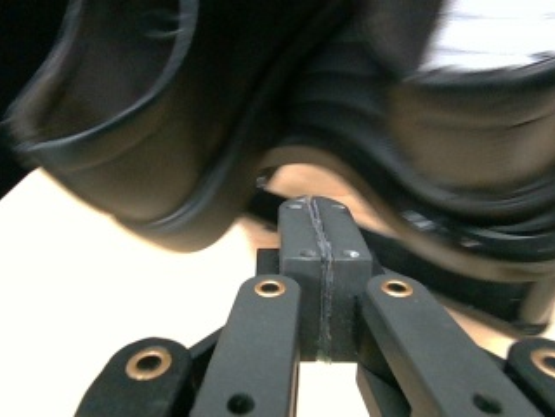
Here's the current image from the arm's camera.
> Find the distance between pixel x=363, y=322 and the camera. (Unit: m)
0.079 meters
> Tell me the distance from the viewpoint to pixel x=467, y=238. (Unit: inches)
5.9 inches
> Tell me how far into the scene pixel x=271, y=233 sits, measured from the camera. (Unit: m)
0.316 meters
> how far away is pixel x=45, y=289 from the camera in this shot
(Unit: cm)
36.2 centimeters
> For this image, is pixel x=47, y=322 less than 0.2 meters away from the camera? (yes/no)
no
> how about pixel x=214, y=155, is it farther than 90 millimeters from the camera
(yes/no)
yes
